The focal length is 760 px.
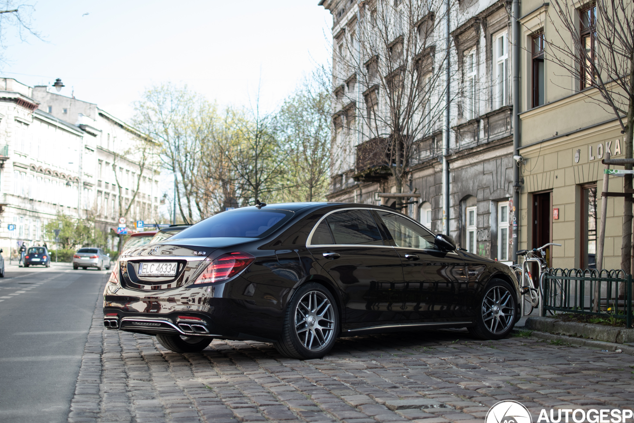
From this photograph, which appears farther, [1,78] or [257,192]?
[1,78]

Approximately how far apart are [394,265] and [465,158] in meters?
13.9

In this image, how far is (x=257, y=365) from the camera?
23.6ft

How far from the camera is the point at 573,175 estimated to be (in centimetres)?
1633

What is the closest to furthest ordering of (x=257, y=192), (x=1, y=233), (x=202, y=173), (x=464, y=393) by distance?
(x=464, y=393) < (x=257, y=192) < (x=202, y=173) < (x=1, y=233)

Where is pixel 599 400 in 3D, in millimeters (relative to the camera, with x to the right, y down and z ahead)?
(2005, 1341, 5372)

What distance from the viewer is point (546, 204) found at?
59.7ft

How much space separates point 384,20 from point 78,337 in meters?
11.3

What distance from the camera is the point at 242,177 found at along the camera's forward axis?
35157mm

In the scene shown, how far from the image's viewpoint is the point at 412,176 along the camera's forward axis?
2590 cm

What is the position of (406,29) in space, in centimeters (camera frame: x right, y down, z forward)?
(231, -472, 1968)

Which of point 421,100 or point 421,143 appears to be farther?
point 421,143

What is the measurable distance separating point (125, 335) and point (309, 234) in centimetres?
385

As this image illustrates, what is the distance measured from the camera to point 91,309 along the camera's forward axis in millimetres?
15218

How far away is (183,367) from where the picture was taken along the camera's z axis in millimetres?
7175

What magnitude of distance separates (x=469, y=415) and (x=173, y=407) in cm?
204

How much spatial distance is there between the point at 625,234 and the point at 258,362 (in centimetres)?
511

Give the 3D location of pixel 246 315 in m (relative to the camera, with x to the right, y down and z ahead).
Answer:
(-0.64, 0.95, 6.89)

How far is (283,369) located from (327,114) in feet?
69.6

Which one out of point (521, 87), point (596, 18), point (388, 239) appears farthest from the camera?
point (521, 87)

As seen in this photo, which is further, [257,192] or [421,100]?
[257,192]

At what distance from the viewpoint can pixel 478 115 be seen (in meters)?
21.0

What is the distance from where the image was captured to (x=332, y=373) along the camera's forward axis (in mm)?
6624
